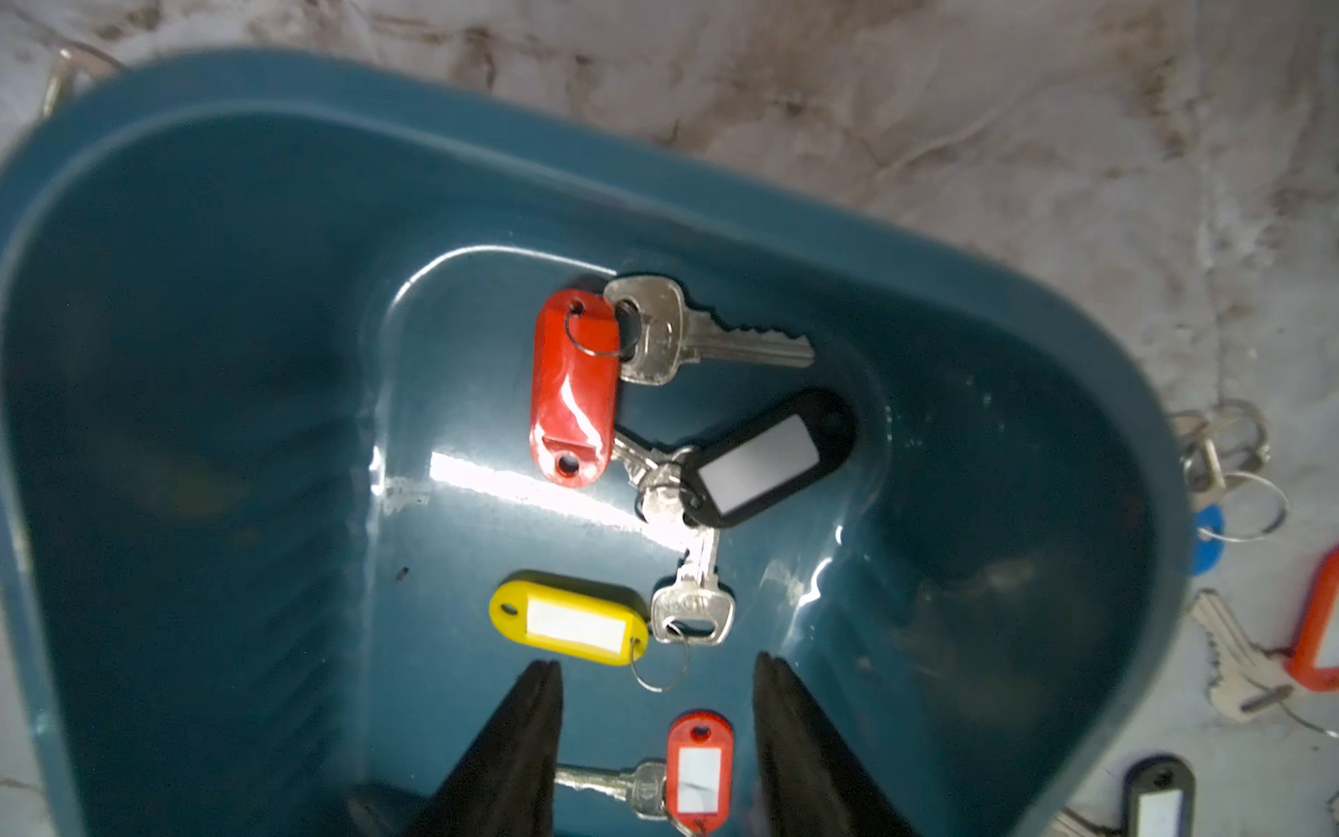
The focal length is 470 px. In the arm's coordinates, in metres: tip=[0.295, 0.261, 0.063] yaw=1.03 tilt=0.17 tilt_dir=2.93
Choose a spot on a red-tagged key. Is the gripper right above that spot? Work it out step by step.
Red-tagged key: pixel (699, 759)
Spot straight below the gripper: (672, 558)
Gap right in the picture ≈ 0.010 m
Gap up in the picture ≈ -0.072 m
Picture right, in the arm's axes = (cos(yaw), sin(yaw)) = (cos(1.03), sin(1.03)) = (0.515, 0.857)
Picture up, in the arm's axes = (-sin(yaw), cos(yaw)) = (-0.857, 0.515)
Move = gap right × picture right + gap up × picture up = 0.010 × (0.515, 0.857) + (-0.072) × (-0.857, 0.515) = (0.067, -0.029) m
New position = tip + move = (0.295, 0.261) + (0.067, -0.029) = (0.362, 0.232) m
Distance to move = √(0.067² + (-0.029)²) = 0.073 m
Lined up (within 0.02 m)? 0.073 ≥ 0.02, so no
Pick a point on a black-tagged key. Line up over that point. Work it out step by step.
Black-tagged key: pixel (792, 446)
Spot straight below the gripper: (672, 558)
Gap right in the picture ≈ 0.031 m
Gap up in the picture ≈ 0.035 m
Picture right, in the arm's axes = (cos(yaw), sin(yaw)) = (cos(1.03), sin(1.03)) = (0.515, 0.857)
Picture up, in the arm's axes = (-sin(yaw), cos(yaw)) = (-0.857, 0.515)
Move = gap right × picture right + gap up × picture up = 0.031 × (0.515, 0.857) + 0.035 × (-0.857, 0.515) = (-0.014, 0.045) m
New position = tip + move = (0.295, 0.261) + (-0.014, 0.045) = (0.281, 0.306) m
Distance to move = √((-0.014)² + 0.045²) = 0.047 m
Lined up before moving (within 0.02 m)? 0.047 ≥ 0.02, so no
